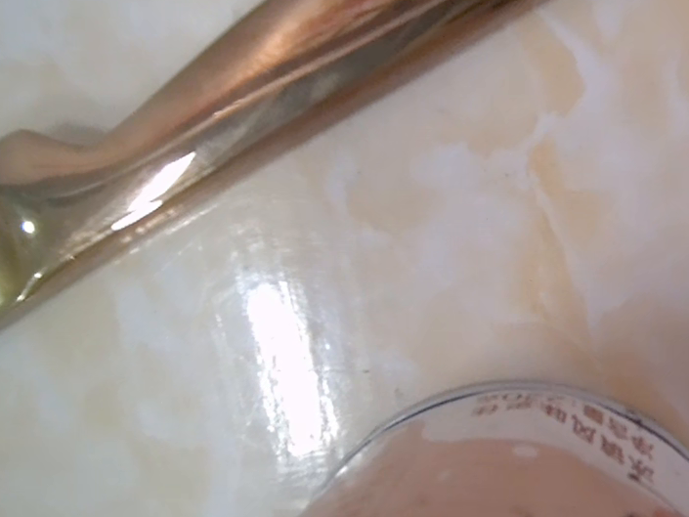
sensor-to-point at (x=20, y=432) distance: 119 mm
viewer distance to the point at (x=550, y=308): 90 mm
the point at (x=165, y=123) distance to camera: 102 mm
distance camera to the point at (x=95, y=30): 110 mm
